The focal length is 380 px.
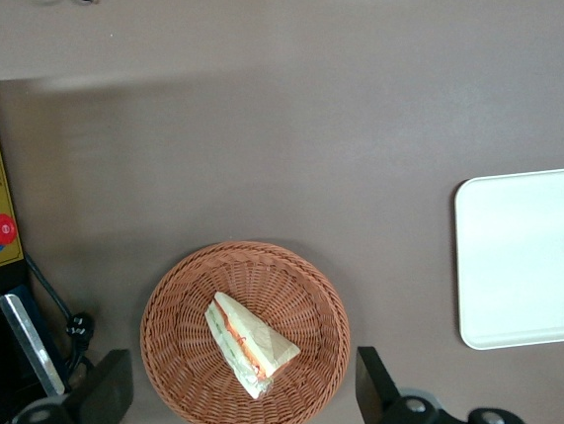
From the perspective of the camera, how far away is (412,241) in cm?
56.5

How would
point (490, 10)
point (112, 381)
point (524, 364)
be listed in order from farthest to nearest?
point (524, 364) > point (490, 10) > point (112, 381)

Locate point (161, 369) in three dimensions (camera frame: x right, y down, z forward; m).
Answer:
(-0.173, 0.227, 0.549)

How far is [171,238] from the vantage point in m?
0.57

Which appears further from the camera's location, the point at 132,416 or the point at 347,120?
the point at 132,416

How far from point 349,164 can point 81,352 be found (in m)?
0.49

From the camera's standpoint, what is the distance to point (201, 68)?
545 mm

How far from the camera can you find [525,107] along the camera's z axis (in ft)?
1.77

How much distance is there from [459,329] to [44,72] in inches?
28.12

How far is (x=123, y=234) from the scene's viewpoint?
572mm

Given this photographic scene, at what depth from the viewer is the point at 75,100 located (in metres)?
0.55

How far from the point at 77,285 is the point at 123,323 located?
0.296 feet

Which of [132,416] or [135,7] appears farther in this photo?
[132,416]

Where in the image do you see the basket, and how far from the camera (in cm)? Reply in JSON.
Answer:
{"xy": [178, 298], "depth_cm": 56.1}

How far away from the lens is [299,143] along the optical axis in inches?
21.77

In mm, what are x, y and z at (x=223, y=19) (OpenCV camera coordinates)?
(-80, -265, 538)

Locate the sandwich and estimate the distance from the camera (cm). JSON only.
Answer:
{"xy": [249, 344], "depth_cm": 48.5}

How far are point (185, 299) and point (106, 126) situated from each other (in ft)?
0.90

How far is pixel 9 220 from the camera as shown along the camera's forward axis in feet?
1.69
